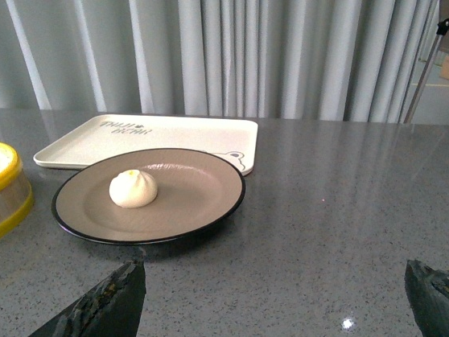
would 60 cm of forward travel leave the gripper short of the steamer basket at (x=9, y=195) nope
right shift needed to reach the plate at (x=202, y=188)? nope
Project the fingertip-to-plate at (x=202, y=188) vector onto the approach axis: how long is it? I need it in cm. Leave out the unit. 30.1
To grab the steamer basket, do I steer left or right? left
